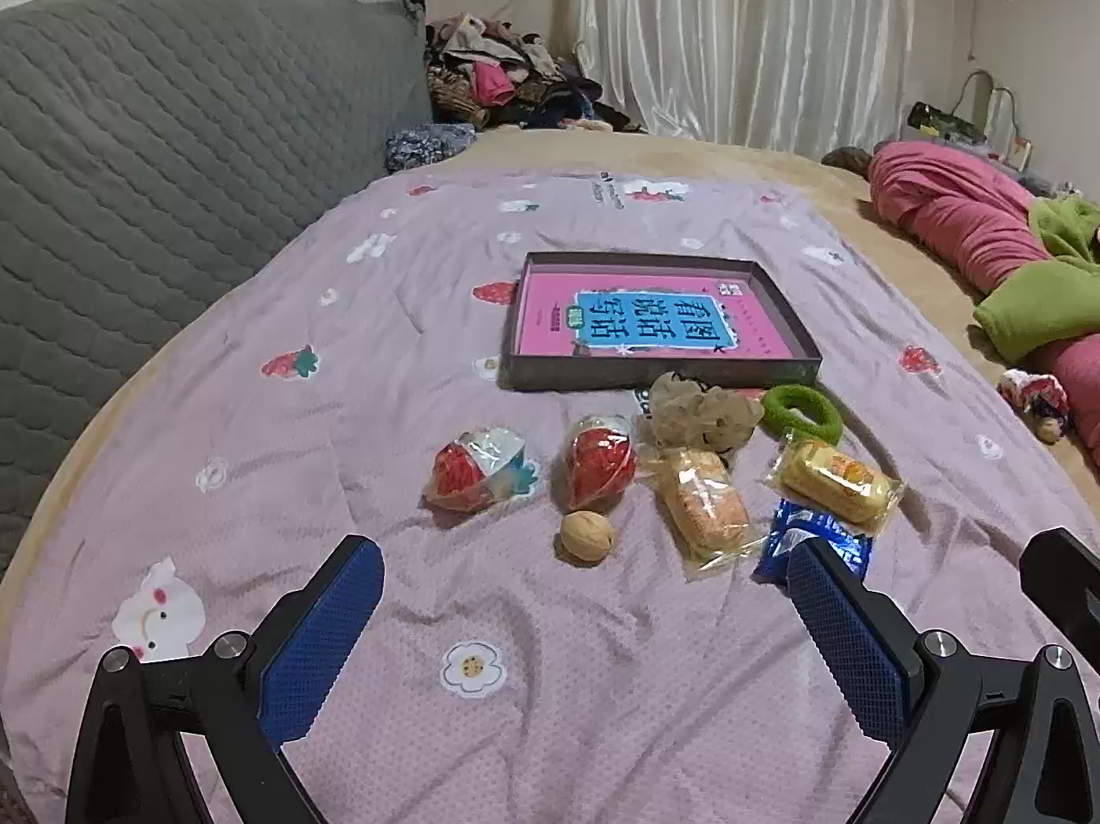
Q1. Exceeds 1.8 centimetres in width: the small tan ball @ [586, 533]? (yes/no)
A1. yes

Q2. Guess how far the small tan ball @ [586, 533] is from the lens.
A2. Depth: 29.0 centimetres.

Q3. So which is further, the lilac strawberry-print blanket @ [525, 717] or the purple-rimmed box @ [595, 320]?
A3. The farther one is the purple-rimmed box.

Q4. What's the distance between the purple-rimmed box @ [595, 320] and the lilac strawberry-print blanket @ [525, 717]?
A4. I get 40.6 centimetres.

